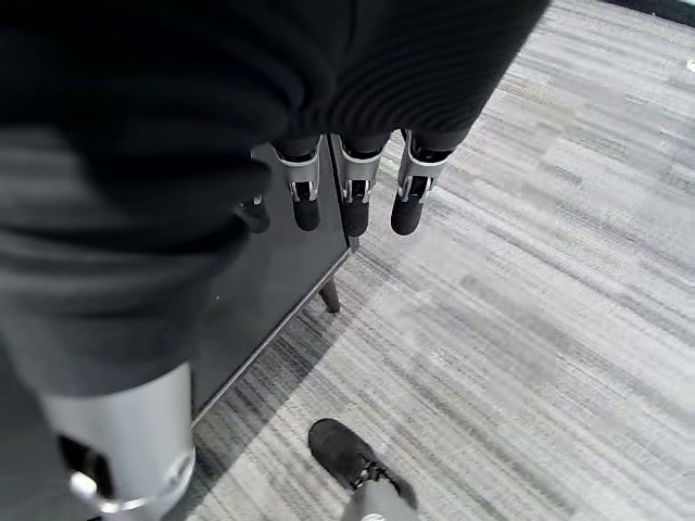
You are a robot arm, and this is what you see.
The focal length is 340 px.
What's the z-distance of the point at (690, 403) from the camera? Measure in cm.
It's about 49.9 centimetres away.
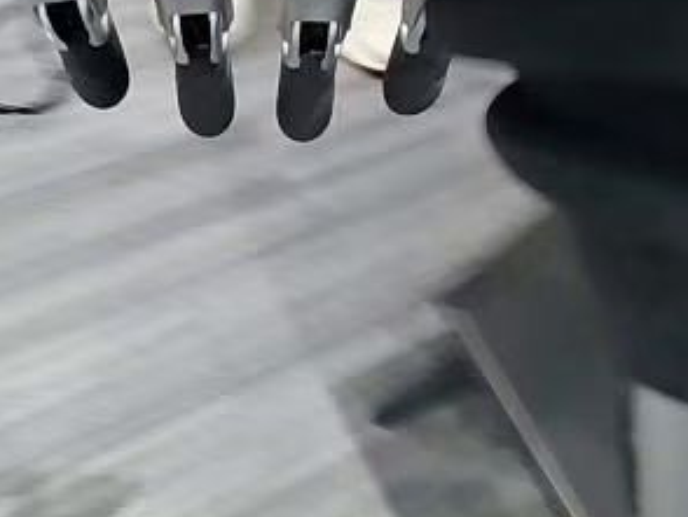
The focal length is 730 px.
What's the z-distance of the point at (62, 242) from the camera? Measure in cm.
It's about 67.1 centimetres away.
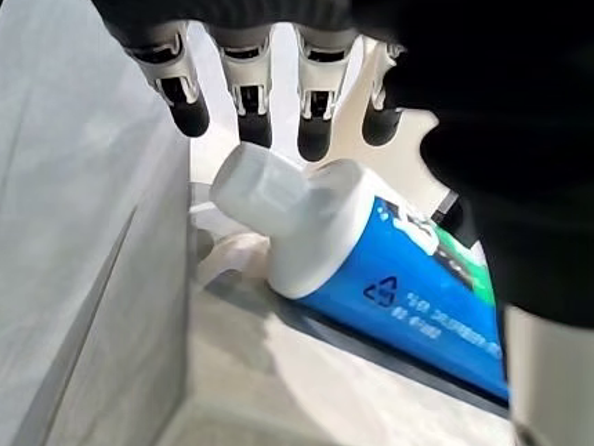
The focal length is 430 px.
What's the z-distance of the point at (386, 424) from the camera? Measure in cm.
It's about 11.9 centimetres away.
